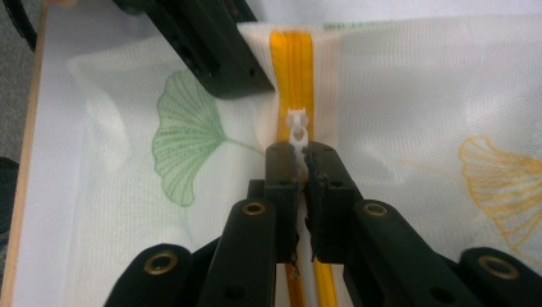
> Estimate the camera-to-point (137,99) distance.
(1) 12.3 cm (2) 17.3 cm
1
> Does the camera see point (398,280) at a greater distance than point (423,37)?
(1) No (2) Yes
1
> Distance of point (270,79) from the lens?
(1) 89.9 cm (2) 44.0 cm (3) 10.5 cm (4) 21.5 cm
3
